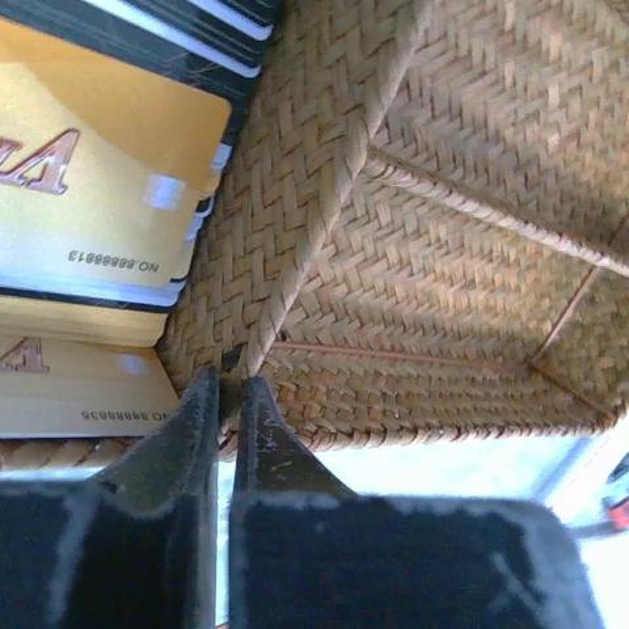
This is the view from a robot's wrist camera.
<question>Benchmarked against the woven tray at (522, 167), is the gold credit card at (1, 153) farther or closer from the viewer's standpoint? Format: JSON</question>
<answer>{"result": "closer"}</answer>
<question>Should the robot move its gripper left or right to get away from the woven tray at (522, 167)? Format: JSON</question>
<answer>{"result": "left"}</answer>
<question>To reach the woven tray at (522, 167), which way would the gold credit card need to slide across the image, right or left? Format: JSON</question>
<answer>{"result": "right"}</answer>
